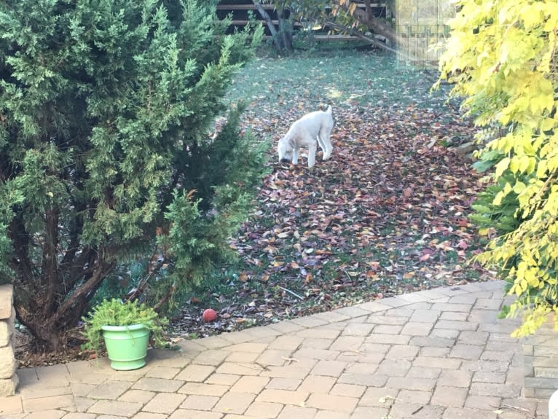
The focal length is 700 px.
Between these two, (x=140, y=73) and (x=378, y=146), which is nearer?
(x=140, y=73)

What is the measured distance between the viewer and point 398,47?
8711mm

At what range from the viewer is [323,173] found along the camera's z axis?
847 cm

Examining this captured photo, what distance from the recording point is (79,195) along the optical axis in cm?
418

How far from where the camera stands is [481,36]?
2.35 meters

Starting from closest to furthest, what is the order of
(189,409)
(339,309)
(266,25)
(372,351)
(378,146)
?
(189,409)
(372,351)
(339,309)
(378,146)
(266,25)

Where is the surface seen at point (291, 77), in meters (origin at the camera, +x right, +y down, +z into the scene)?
(0.24, -2.62, 13.84)

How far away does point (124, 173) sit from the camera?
4133 mm

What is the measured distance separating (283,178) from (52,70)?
187 inches

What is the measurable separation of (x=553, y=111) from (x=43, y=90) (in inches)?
106

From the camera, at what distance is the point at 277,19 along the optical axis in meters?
16.3

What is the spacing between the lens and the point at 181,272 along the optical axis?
4238mm

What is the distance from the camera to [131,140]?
3.97 m

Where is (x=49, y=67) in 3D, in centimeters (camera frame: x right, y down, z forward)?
(-125, -77, 379)

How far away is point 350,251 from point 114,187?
2872 millimetres

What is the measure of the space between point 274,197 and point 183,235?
3.82 meters

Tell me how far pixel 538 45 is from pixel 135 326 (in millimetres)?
2695

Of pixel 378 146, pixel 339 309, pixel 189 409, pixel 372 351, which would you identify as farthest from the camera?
pixel 378 146

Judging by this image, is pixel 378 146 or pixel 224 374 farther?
pixel 378 146

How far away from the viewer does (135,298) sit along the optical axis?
4629mm

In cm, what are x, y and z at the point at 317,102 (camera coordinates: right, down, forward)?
(67, -183, 1188)

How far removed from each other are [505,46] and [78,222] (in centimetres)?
310
